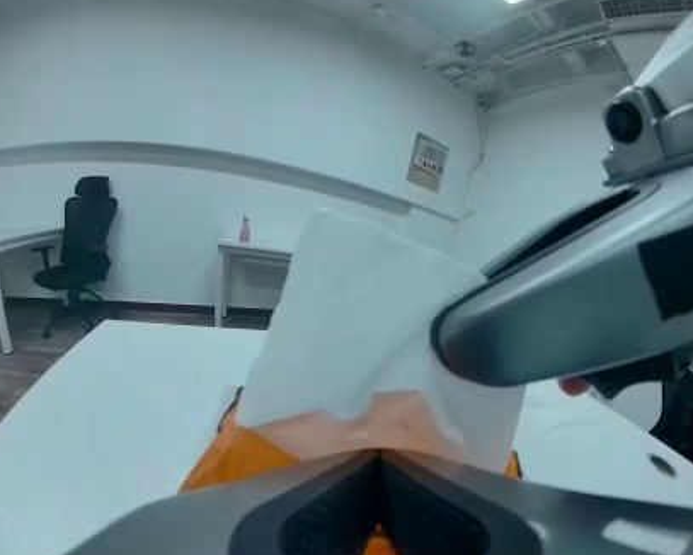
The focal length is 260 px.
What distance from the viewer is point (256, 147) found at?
1.91 metres

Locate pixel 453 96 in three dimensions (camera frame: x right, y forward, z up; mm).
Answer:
(1032, 2319, 1911)

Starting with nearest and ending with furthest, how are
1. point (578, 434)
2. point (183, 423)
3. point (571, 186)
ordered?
point (183, 423), point (578, 434), point (571, 186)

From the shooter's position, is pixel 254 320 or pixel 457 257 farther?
pixel 457 257

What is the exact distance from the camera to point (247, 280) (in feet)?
7.12

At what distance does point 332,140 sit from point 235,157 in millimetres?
778

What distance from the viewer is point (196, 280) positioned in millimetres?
2034

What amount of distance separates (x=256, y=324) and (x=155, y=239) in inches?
42.07

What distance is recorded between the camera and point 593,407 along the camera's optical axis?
11.30 inches

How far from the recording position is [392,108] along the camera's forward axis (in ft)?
7.13

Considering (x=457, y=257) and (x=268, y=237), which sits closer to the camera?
(x=268, y=237)

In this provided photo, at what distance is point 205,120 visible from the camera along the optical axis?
1735mm

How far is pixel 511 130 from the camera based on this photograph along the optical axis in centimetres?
217.5

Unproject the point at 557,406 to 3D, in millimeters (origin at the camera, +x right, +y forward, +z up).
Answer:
(328, 287, -188)

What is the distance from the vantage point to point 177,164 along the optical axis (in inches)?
70.85

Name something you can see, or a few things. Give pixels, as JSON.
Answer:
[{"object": "tissue", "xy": [346, 320]}]

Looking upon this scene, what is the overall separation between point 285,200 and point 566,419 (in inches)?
87.62

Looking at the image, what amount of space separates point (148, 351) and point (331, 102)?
2312 millimetres
